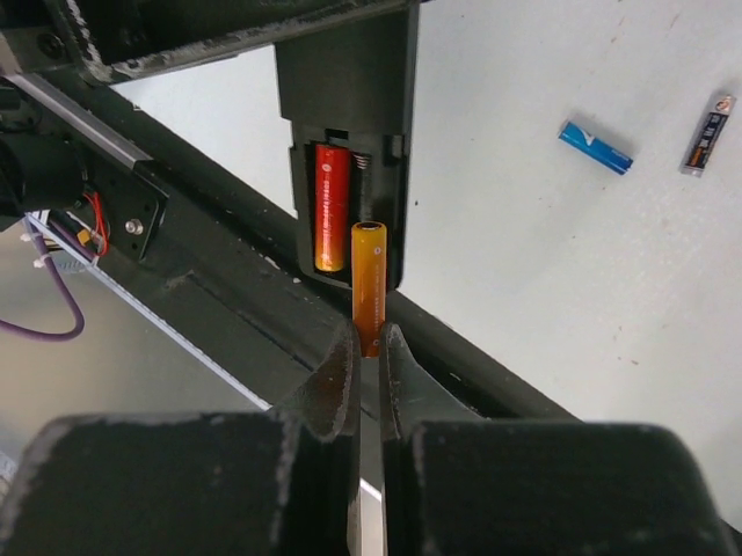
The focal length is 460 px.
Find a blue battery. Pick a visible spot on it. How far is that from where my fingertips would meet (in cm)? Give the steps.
Where the fingertips would meet: pixel (372, 332), depth ≈ 14.9 cm
Blue battery: pixel (573, 133), depth ≈ 26.0 cm
Ahead = object depth - fingertip depth = 26.0 - 14.9 = 11.1 cm
Right of the fingertips ≈ 11.5 cm
Down from the fingertips ≈ -10.2 cm
Total distance = √(ahead² + right² + down²) = √(11.1² + 11.5² + (-10.2)²) = 19.0 cm
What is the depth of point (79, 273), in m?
0.443
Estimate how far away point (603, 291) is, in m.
0.285
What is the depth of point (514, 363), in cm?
31.9
